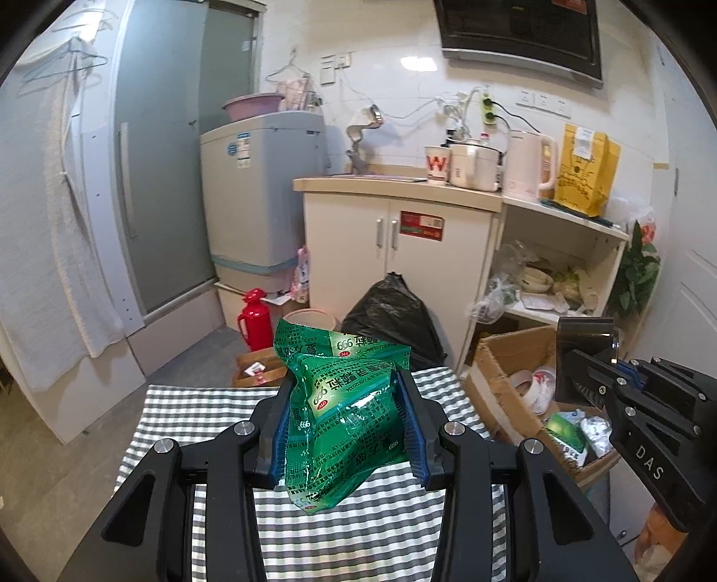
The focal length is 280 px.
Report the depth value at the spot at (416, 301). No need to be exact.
About 86 centimetres from the camera.
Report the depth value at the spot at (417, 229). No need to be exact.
About 85 centimetres from the camera.
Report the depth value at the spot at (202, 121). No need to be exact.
About 100 centimetres from the camera.
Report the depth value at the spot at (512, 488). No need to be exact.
About 6 centimetres from the camera.
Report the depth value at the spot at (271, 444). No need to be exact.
About 7 centimetres from the camera.
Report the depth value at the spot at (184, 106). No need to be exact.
About 88 centimetres from the camera.
